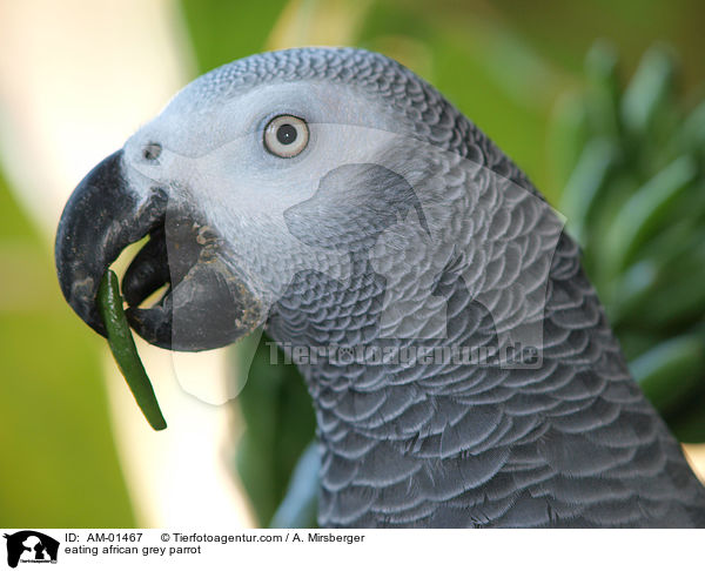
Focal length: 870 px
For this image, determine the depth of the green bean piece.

161 mm

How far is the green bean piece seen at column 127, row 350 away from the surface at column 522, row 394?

74 mm

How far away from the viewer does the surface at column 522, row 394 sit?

163 mm

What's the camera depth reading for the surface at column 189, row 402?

170 mm

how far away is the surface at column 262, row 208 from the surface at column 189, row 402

42 mm

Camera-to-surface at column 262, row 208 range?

155 mm

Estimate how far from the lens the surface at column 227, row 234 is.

156 mm

